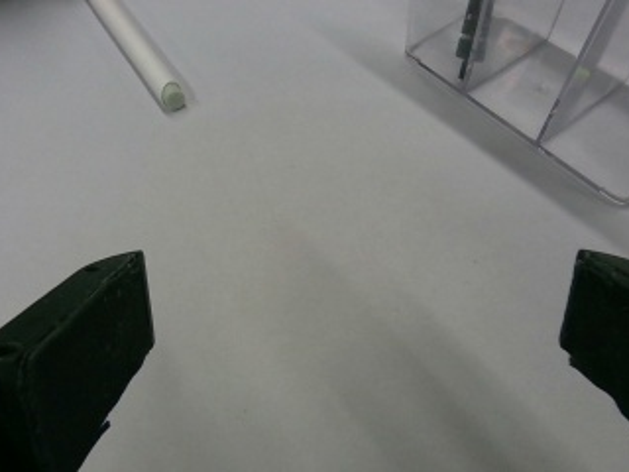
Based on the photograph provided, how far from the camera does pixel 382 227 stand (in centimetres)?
16.6

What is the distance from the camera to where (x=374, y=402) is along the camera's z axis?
5.29 inches

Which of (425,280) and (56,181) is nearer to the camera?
(425,280)

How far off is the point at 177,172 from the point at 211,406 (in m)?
0.103

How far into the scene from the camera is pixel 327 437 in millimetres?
130

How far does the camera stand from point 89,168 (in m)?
0.199

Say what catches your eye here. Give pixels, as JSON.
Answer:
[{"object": "clear box", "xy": [628, 118]}]

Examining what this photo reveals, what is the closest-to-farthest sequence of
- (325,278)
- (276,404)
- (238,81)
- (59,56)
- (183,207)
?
(276,404) → (325,278) → (183,207) → (238,81) → (59,56)

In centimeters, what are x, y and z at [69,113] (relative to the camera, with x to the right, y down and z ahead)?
(-12.7, -6.4, 22.0)

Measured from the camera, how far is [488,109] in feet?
0.623

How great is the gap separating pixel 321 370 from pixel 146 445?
60mm

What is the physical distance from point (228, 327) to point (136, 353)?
0.070 m

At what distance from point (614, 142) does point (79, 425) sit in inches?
8.10

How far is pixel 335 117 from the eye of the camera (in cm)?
19.9

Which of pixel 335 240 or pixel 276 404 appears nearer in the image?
pixel 276 404

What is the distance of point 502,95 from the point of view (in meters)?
0.194

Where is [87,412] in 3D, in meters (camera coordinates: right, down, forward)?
(-0.036, 0.028, 0.068)

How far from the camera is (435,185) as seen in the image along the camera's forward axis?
174 mm
